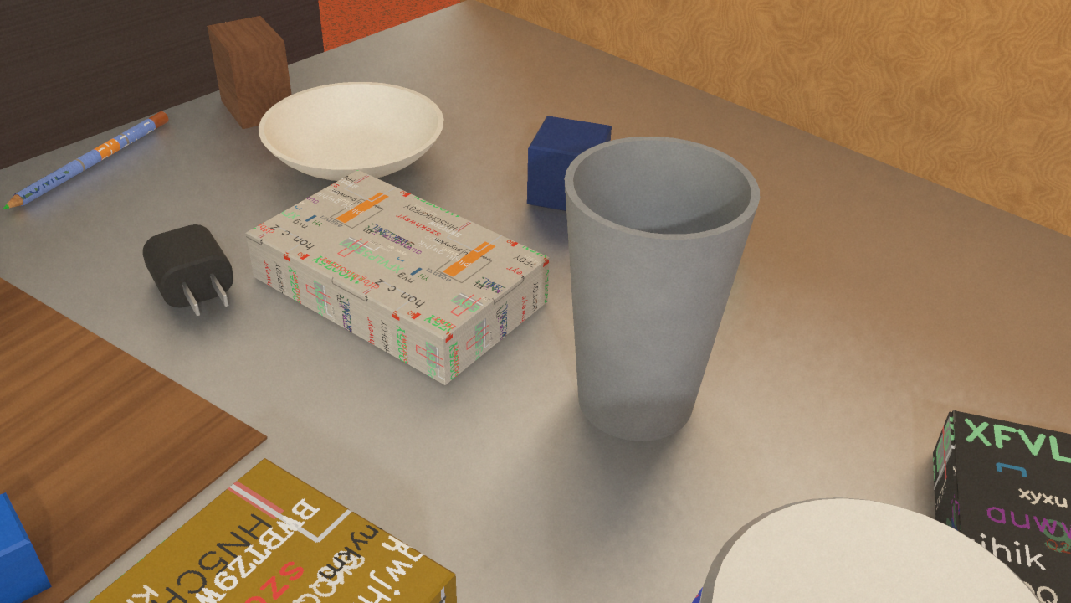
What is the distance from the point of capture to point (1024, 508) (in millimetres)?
335

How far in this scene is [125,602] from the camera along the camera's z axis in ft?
0.785

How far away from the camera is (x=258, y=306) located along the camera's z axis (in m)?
0.448

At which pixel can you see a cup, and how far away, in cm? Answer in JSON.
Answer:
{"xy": [651, 278], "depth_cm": 32.8}

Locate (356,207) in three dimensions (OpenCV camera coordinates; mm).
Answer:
(-85, -45, 465)

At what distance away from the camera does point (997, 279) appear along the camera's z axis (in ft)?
1.568

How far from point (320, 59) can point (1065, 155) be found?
1.469 ft

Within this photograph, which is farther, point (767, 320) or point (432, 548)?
point (767, 320)

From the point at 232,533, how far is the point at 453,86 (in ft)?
1.377

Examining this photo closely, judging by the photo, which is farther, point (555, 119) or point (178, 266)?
point (555, 119)

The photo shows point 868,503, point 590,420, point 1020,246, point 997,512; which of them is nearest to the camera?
point 868,503

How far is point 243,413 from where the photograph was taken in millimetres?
394

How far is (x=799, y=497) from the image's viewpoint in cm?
36.7

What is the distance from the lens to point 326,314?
1.440 feet

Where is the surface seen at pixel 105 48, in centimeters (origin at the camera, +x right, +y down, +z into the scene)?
(-34.4, -20.1, 78.5)

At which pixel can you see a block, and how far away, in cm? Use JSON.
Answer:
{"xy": [557, 157], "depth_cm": 49.6}

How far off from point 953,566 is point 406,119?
1.435 ft

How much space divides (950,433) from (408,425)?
0.206 metres

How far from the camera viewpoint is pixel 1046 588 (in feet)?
1.016
